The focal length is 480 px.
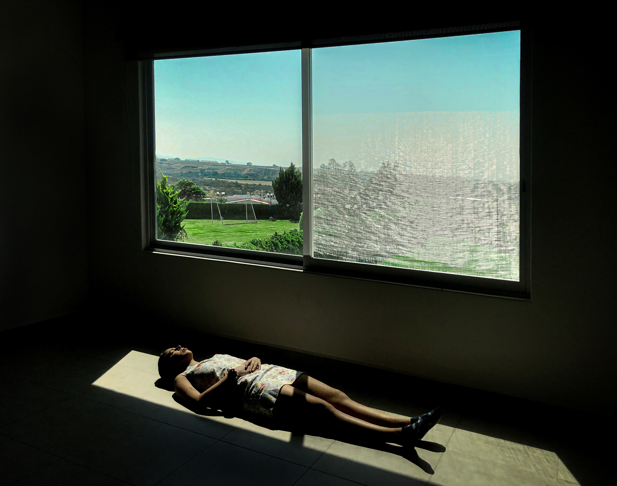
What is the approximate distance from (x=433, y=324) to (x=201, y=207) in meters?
2.12

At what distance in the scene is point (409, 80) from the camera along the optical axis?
2943 mm

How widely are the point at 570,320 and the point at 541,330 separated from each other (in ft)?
0.50

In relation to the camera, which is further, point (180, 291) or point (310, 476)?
point (180, 291)

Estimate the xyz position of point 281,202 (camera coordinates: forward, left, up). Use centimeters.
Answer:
(357, 20, 30)

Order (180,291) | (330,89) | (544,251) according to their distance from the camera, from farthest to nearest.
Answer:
(180,291), (330,89), (544,251)

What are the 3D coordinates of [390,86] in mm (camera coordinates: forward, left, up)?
(3004, -514, 984)

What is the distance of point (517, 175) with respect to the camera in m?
2.71

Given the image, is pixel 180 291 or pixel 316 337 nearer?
pixel 316 337

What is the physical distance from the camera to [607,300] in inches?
97.9

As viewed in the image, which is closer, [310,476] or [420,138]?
[310,476]

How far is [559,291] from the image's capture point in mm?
2594

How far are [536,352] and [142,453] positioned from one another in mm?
2135

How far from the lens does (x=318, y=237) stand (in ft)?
11.1

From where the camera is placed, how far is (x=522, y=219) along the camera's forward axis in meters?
2.71

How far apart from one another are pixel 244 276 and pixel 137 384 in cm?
105

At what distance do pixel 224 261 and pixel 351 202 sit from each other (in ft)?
3.75

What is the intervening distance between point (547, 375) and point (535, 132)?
4.37 feet

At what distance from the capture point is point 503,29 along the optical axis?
2.63 meters

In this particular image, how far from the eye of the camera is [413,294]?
2973 mm

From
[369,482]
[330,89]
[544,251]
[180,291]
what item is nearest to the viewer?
[369,482]

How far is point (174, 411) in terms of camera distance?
2725 millimetres

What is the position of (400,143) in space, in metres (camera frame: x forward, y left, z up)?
(3.02, -0.58, 0.63)
